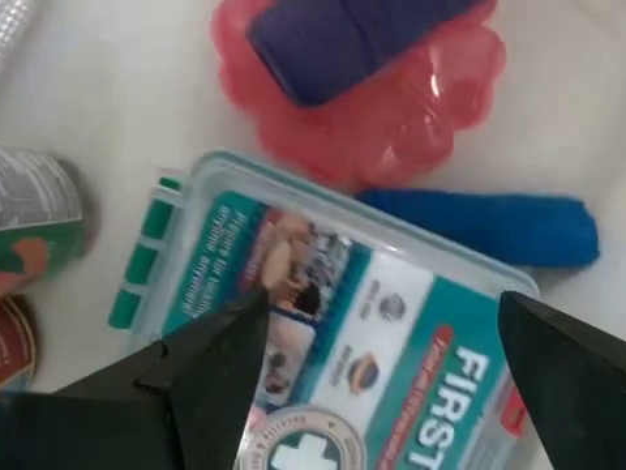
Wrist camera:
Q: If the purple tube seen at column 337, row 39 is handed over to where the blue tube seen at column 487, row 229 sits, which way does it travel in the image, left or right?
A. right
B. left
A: A
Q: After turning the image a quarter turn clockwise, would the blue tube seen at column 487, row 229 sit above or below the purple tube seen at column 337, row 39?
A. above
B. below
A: B
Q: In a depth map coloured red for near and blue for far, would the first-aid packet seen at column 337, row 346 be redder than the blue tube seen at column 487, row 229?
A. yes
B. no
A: A
